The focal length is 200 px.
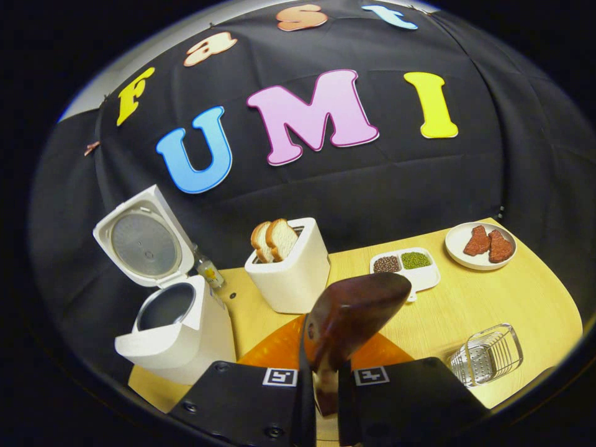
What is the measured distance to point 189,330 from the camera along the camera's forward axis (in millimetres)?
232

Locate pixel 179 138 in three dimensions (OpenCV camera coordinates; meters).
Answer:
(-0.445, -0.350, 0.569)

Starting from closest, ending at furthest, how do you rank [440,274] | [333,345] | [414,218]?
[333,345]
[440,274]
[414,218]

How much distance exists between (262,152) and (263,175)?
84 millimetres

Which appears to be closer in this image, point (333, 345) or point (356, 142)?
point (333, 345)

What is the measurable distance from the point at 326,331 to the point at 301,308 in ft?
1.221

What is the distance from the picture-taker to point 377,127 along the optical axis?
51.4 cm

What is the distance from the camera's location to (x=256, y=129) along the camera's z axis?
0.555m

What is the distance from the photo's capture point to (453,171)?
1.723 feet

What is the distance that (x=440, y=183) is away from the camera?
0.554 m

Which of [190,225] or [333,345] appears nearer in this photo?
[333,345]

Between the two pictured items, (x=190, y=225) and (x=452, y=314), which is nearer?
(x=452, y=314)

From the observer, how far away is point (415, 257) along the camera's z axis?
1.394 feet

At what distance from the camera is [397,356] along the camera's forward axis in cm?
6.7

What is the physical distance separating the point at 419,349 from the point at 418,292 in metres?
0.147

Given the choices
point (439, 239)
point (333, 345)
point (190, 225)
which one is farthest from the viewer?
point (190, 225)

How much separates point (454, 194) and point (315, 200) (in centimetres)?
51.8

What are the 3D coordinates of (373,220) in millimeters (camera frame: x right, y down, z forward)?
(254, -14, 643)

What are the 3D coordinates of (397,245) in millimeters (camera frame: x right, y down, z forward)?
(280, 71, 516)

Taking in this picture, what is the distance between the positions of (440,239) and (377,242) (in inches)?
9.75

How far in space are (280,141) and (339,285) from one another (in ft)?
1.956

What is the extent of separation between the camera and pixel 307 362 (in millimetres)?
74

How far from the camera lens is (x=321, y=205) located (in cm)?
64.4
